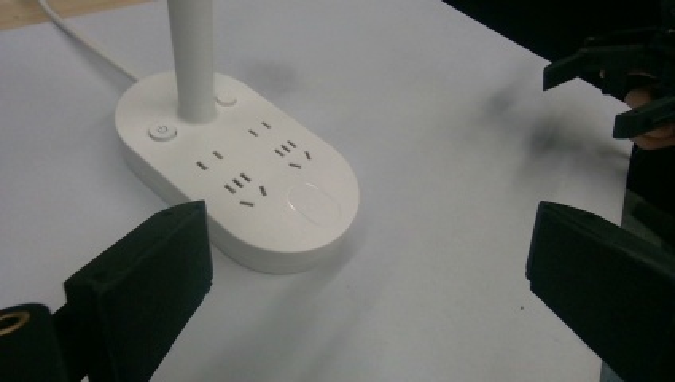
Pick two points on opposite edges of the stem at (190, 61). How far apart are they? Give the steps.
Actual size: about 2.1 cm
Endpoints: (174, 62), (212, 61)
Apparent size = sqrt((212 - 174)^2 + (62 - 61)^2) = 38 px
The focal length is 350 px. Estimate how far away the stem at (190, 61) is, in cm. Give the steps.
Distance from the camera = focal length * actual size / apparent size = 350 * 2.1 / 38 = 19.3 cm
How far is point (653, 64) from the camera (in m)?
0.30
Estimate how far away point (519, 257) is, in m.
0.27
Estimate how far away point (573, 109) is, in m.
0.44
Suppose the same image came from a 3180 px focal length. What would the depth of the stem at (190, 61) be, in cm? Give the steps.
Distance from the camera = focal length * actual size / apparent size = 3180 * 2.1 / 38 = 175.7 cm
